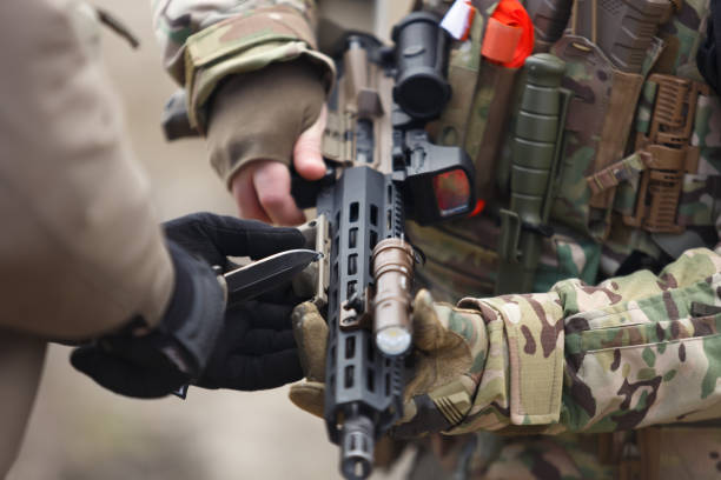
Query: Edge to edge, how wide is the tan shooting glove near (431,361)? Roughly is fine.
Result: 12 centimetres.
Query: I'd like the real length of the vest pouch near (591,133), please. Roughly is fine.
Result: 18 centimetres.
Query: What depth would a depth sensor at the camera report for the tan shooting glove near (431,361)? Roughly is fine.
Result: 88 centimetres.
Query: Which one is more in the foreground, the black tactical glove near (203,321) or the vest pouch near (591,133)?
Result: The black tactical glove.
Query: What is the depth value of the velcro cuff strap near (533,354)? Roughly is fine.
Result: 92 centimetres.
